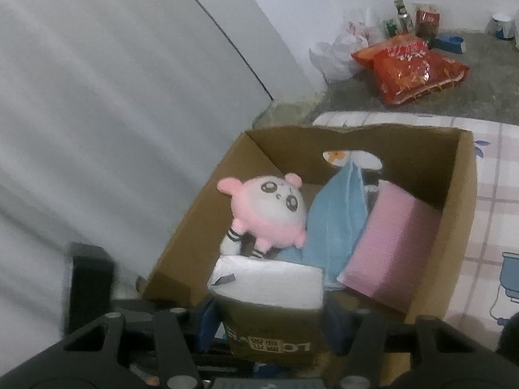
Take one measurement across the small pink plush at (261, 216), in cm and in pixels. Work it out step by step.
Physical size ≈ 8.7 cm
Opposite edges: (233, 218), (306, 213)
Size in pixels = √((306 - 233)² + (218 - 213)²) = 73 px
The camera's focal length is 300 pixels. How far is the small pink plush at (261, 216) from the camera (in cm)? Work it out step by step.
Depth = focal length × physical size / size in pixels = 300 × 8.7 / 73 = 35.8 cm
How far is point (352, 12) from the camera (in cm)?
112.9
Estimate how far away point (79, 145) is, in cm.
99.8
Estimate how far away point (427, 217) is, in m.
0.263
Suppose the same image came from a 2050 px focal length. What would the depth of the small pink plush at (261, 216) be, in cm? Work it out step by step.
Depth = focal length × physical size / size in pixels = 2050 × 8.7 / 73 = 244.3 cm
